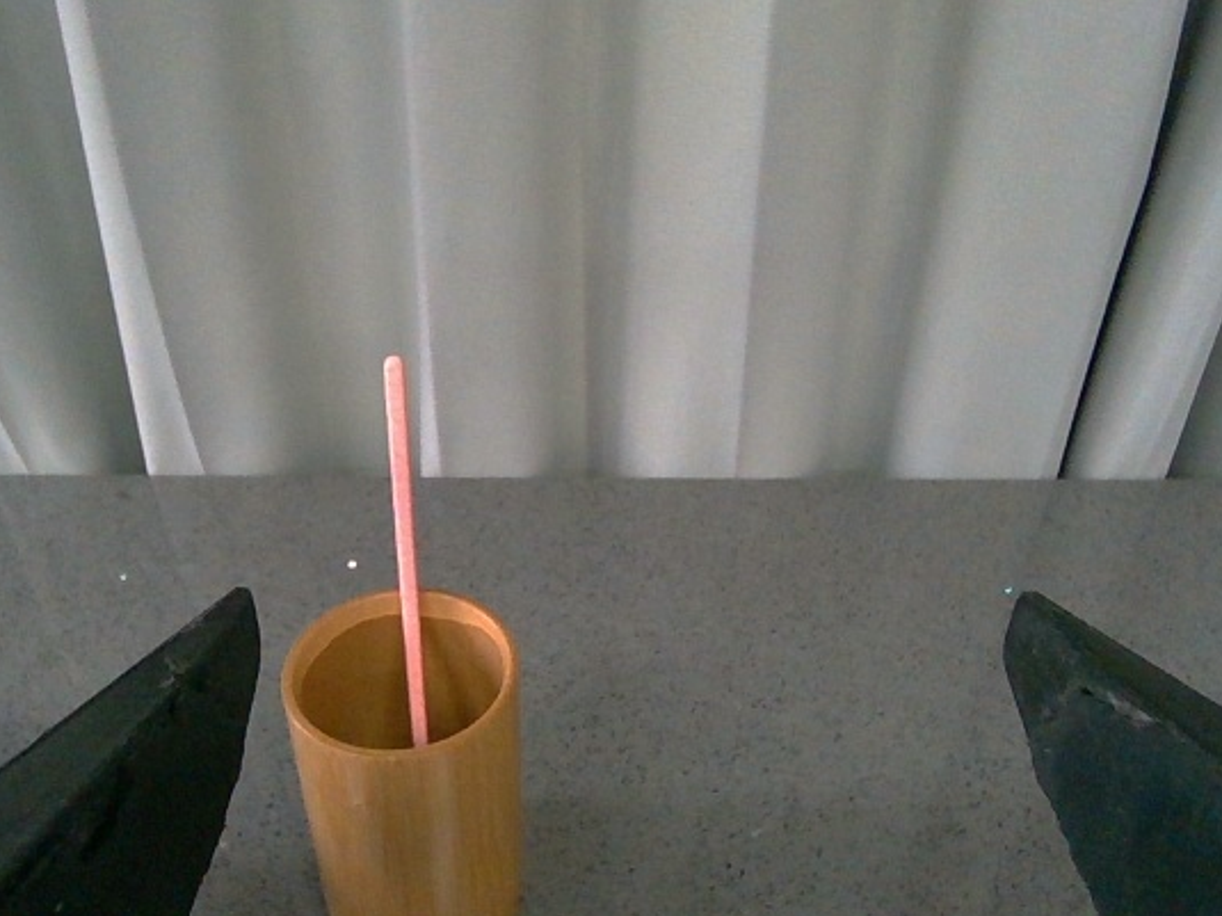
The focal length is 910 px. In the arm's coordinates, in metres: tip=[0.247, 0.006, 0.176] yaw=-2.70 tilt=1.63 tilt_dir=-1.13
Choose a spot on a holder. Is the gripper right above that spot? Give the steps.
Holder: pixel (398, 798)
Spot straight below the gripper: below the image
Offset right in the image: about -0.058 m
Offset up in the image: about 0.124 m
Image right, in the arm's axes = (cos(yaw), sin(yaw)) = (cos(-2.70), sin(-2.70)) = (-0.904, -0.427)
Image up, in the arm's axes = (-sin(yaw), cos(yaw)) = (0.427, -0.904)
Move = offset right * image right + offset up * image up = -0.058 * (-0.904, -0.427) + 0.124 * (0.427, -0.904) = (0.105, -0.087) m
Goal = tip + move = (0.247, 0.006) + (0.105, -0.087) = (0.352, -0.081) m
Length of the move = sqrt(0.105^2 + (-0.087)^2) = 0.136 m
Lined up (within 0.02 m)? 0.136 >= 0.02, so no
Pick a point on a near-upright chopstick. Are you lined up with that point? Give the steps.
Near-upright chopstick: pixel (405, 540)
Spot straight below the gripper: below the image
Offset right in the image: about -0.062 m
Offset up in the image: about 0.202 m
Image right, in the arm's axes = (cos(yaw), sin(yaw)) = (cos(-2.70), sin(-2.70)) = (-0.904, -0.427)
Image up, in the arm's axes = (-sin(yaw), cos(yaw)) = (0.427, -0.904)
Move = offset right * image right + offset up * image up = -0.062 * (-0.904, -0.427) + 0.202 * (0.427, -0.904) = (0.142, -0.156) m
Goal = tip + move = (0.247, 0.006) + (0.142, -0.156) = (0.389, -0.150) m
Length of the move = sqrt(0.142^2 + (-0.156)^2) = 0.211 m
Lined up (within 0.02 m)? 0.211 >= 0.02, so no
